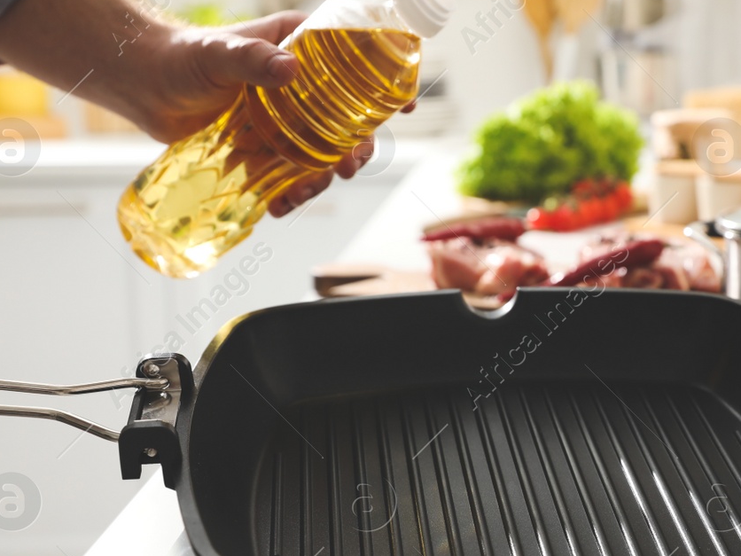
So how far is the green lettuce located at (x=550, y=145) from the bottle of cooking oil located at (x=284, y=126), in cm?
91.2 centimeters
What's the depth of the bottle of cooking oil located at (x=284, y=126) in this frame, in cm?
100.5 centimeters
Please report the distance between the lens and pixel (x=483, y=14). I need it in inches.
112.3 inches
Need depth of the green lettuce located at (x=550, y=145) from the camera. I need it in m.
1.895 meters
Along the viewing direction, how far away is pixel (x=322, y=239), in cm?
246.2 centimeters
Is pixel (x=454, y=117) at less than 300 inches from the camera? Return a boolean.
true
